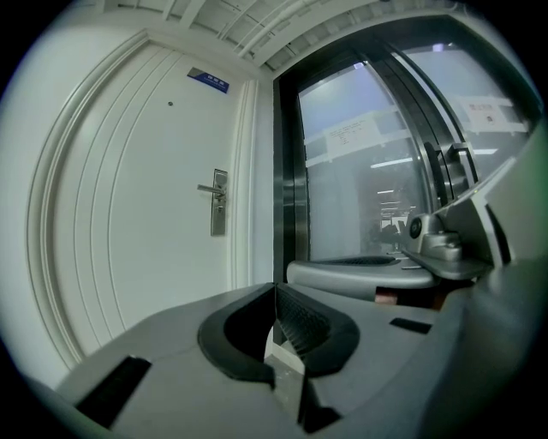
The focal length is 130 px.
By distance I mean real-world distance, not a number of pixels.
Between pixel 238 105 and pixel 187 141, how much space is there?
51.5 centimetres

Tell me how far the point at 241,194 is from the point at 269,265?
466mm

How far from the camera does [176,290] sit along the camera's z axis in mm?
429

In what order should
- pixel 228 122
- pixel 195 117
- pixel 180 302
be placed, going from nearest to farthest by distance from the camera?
1. pixel 180 302
2. pixel 195 117
3. pixel 228 122

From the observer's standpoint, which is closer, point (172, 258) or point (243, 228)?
point (172, 258)

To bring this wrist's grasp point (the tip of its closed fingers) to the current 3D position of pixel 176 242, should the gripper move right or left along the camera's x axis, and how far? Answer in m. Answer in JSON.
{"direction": "left", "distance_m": 0.421}

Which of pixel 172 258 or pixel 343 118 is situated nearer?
pixel 172 258

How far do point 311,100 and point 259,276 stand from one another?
1454mm

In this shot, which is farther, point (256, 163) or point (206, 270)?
point (256, 163)

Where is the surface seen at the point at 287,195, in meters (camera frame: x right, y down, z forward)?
(0.083, -0.161, 0.872)

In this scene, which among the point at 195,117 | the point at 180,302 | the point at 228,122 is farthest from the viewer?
the point at 228,122

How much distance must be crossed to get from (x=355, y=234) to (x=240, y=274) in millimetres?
652

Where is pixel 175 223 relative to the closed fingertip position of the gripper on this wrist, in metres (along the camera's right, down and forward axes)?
(-0.426, -0.037, 0.357)

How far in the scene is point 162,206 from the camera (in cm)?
42.9

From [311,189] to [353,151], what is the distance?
358 millimetres

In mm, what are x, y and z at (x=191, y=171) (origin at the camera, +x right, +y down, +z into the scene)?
(-392, -222, 523)

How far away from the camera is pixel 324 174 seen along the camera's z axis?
78.3 centimetres

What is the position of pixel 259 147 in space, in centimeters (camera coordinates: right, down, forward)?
(-10.5, -49.2, 81.9)

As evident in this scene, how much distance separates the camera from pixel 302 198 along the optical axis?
0.874m

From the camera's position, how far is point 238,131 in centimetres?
69.5

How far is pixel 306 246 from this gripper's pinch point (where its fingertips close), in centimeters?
74.8

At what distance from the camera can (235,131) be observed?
69.9cm

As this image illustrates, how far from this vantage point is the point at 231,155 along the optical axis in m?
0.684

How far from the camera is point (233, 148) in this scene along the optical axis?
68.4 cm

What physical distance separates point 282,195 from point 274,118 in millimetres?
745

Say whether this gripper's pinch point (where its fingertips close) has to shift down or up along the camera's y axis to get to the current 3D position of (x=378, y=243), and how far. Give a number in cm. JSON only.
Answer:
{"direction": "down", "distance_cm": 6.8}

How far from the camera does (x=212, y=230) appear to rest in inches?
22.78
